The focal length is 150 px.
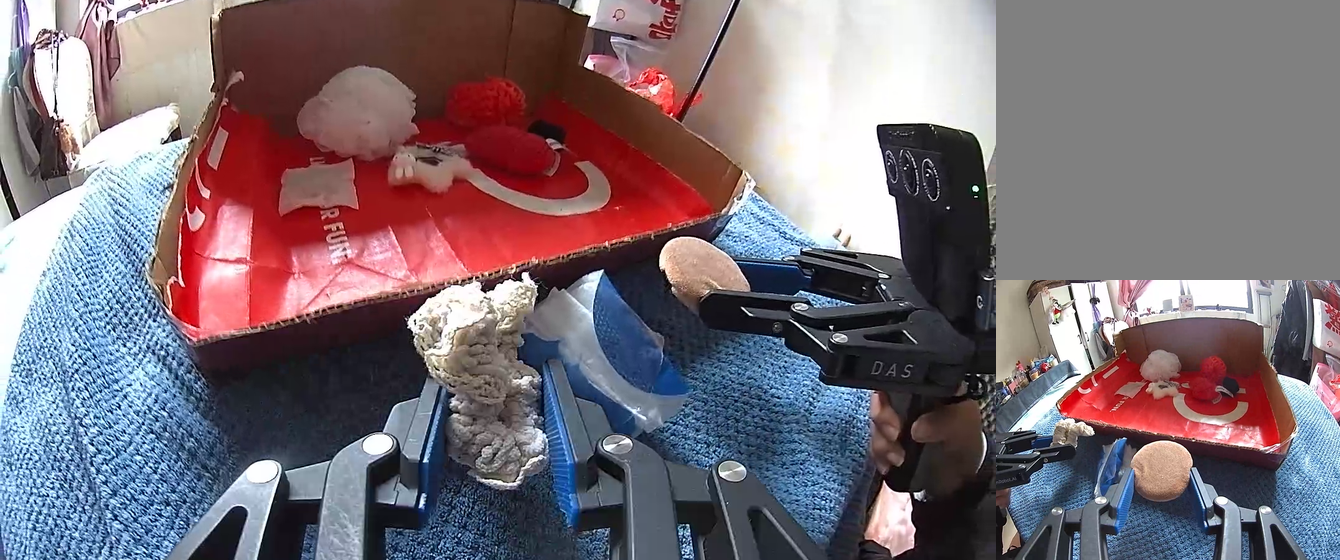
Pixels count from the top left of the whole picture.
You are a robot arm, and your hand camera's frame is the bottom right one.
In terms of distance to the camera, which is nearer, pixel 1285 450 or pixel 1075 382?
pixel 1285 450

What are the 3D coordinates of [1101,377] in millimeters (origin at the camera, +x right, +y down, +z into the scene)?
(-159, -106, 336)

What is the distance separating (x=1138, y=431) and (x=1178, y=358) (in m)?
0.241

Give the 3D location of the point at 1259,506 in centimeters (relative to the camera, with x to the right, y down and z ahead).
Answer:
(9.5, 8.5, 11.7)

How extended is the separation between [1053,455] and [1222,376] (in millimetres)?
311

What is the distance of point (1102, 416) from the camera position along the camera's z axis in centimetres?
27.2

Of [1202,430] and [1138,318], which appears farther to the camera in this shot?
[1138,318]

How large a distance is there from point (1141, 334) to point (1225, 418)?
0.984 feet

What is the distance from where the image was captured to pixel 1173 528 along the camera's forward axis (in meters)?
0.117

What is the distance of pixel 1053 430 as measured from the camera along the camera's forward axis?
0.272 meters

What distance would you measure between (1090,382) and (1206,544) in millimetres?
355

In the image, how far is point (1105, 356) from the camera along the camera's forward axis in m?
1.677

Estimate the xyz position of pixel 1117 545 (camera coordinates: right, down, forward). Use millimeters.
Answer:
(-48, 120, 105)

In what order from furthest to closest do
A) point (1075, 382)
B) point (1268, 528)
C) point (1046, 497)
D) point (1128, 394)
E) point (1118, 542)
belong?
point (1075, 382), point (1128, 394), point (1046, 497), point (1118, 542), point (1268, 528)

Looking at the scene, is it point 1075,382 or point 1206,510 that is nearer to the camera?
point 1206,510

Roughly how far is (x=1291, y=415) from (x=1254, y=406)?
126mm

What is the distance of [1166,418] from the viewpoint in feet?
0.786

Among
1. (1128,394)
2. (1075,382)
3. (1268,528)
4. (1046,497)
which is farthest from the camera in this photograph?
(1075,382)

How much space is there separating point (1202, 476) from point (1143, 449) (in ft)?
0.248

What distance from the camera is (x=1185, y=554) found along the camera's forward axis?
0.095 metres

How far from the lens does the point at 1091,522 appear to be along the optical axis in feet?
0.176

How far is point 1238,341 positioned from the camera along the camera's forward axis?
0.284 metres

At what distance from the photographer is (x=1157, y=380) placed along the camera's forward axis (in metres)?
0.315
